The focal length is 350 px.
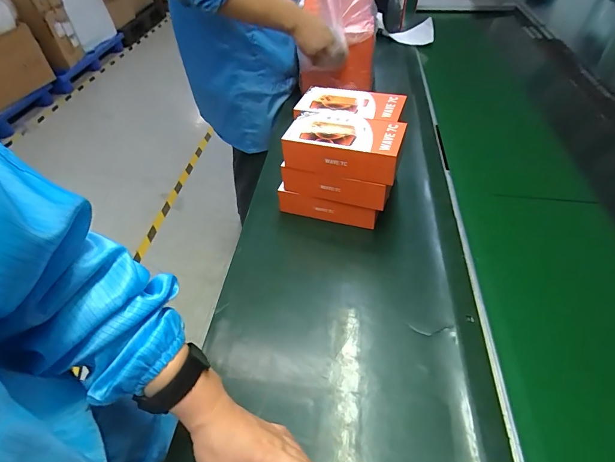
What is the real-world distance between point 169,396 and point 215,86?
0.932 m

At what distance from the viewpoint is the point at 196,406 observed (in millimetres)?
318

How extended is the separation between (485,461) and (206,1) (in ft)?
2.785

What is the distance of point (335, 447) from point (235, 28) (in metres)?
0.897

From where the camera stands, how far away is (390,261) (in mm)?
587

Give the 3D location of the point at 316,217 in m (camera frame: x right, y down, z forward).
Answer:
(0.017, -0.026, 0.669)

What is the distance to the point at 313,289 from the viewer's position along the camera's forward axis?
569 mm

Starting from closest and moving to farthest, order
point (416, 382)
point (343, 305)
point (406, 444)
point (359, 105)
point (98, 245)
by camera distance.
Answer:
point (98, 245)
point (406, 444)
point (416, 382)
point (343, 305)
point (359, 105)

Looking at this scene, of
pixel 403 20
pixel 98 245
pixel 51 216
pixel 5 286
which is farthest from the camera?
pixel 403 20

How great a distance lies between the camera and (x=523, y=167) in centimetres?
154.4

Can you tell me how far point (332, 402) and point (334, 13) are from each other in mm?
1005

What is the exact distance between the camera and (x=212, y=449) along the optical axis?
0.316m

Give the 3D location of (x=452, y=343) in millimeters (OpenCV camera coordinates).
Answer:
(198, 154, 479)

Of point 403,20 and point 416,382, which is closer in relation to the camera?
point 416,382

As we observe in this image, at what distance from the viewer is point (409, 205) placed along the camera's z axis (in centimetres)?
65.5

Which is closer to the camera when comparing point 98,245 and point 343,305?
point 98,245

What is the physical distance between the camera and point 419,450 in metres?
0.396

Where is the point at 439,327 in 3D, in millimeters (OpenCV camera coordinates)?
(186, 136, 494)

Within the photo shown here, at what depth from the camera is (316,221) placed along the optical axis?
67.5 cm

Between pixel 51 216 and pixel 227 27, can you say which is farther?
pixel 227 27

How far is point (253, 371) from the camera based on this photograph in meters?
0.464

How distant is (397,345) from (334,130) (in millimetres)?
345

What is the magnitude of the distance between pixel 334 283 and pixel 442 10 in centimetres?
153.3
